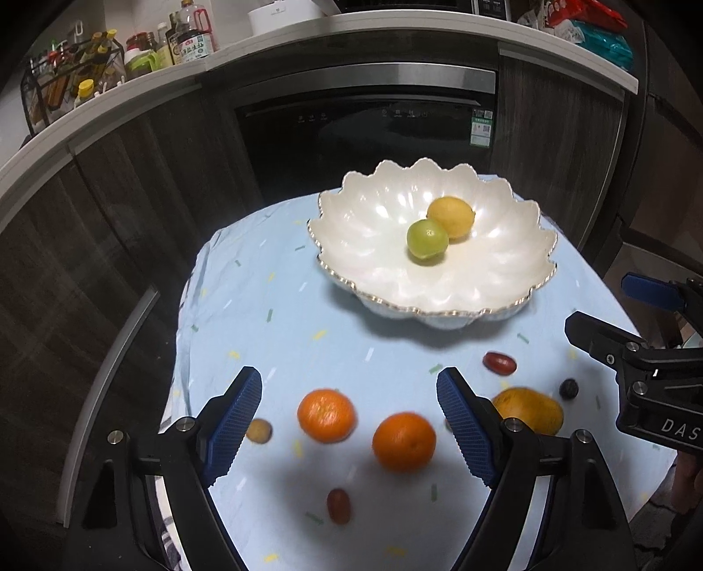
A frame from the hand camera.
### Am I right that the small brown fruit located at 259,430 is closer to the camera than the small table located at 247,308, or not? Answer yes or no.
Yes.

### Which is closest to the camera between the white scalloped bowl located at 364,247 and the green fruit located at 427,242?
green fruit

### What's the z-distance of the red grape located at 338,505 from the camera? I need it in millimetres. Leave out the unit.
156

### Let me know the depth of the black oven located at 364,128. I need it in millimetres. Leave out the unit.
490

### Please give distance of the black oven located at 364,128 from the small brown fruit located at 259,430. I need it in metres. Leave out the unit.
0.565

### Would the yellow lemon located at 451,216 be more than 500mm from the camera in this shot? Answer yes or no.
No.

